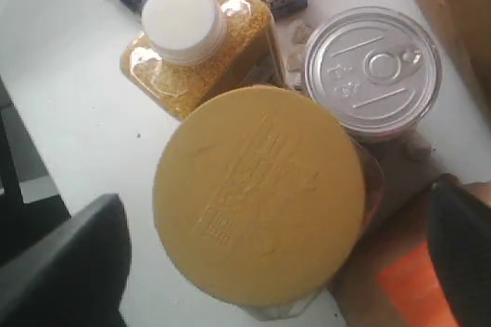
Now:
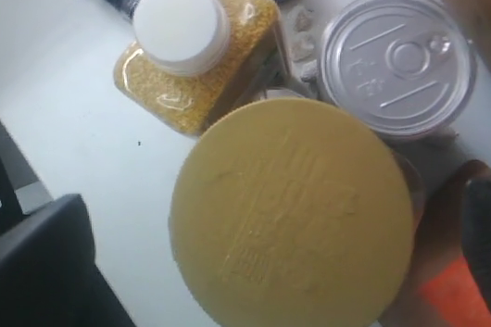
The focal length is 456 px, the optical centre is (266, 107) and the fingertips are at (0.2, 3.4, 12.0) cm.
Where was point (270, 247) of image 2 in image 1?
[237, 214]
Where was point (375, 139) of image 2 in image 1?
[339, 126]
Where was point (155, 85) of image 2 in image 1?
[155, 73]
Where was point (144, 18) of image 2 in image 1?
[151, 10]
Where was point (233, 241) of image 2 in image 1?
[206, 207]
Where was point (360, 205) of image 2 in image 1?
[320, 182]
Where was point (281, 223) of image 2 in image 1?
[249, 194]
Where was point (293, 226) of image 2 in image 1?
[259, 197]
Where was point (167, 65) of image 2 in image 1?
[166, 53]
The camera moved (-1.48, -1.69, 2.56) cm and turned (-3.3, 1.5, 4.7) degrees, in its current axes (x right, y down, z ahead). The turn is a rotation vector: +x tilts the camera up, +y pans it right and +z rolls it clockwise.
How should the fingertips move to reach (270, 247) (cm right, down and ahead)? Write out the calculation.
In image 1: (237, 214)
Lens distortion: small
Without the rotation = (237, 214) rotated by (3.3, -1.5, -4.7) degrees = (233, 189)
Disparity in y = 189 − 247 = -58 px
Pixels from centre = 189 − 107 = 82 px
Depth = (focal length × move down − pixels from centre × move ahead) ÷ disparity = (456 × (-1.69) − 82 × 2.56) ÷ (-58) = (-770.64 − 209.92) ÷ (-58) = -980.56 ÷ (-58) = 16.9 cm
Right of the camera = (x − centre x) × depth ÷ focal length = (270 − 266) × 16.9 ÷ 456 = 0.1 cm
Down from the camera = (y − centre y) × depth ÷ focal length = (247 − 107) × 16.9 ÷ 456 = 5.2 cm
From the fingertips = (right, down, depth) − fingertips = (0.1, 5.2, 16.9) − (0.2, 3.4, 12.0) = (-0.1, 1.8, 4.9) cm
Between the fingers? no
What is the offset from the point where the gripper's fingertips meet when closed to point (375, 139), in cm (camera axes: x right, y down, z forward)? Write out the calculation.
In image 1: (339, 126)
Lens distortion: small
Without the rotation = (339, 126) rotated by (3.3, -1.5, -4.7) degrees = (327, 94)
Disparity in x = 327 − 375 = -48 px
Pixels from centre = 327 − 266 = 61 px
Depth = (focal length × move right − pixels from centre × move ahead) ÷ disparity = (456 × (-1.48) − 61 × 2.56) ÷ (-48) = (-674.88 − 156.16) ÷ (-48) = -831.04 ÷ (-48) = 17.3 cm
Right of the camera = (x − centre x) × depth ÷ focal length = (375 − 266) × 17.3 ÷ 456 = 4.1 cm
Down from the camera = (y − centre y) × depth ÷ focal length = (139 − 107) × 17.3 ÷ 456 = 1.2 cm
From the fingertips = (right, down, depth) − fingertips = (4.1, 1.2, 17.3) − (0.2, 3.4, 12.0) = (3.9, -2.2, 5.3) cm
Between the fingers? no
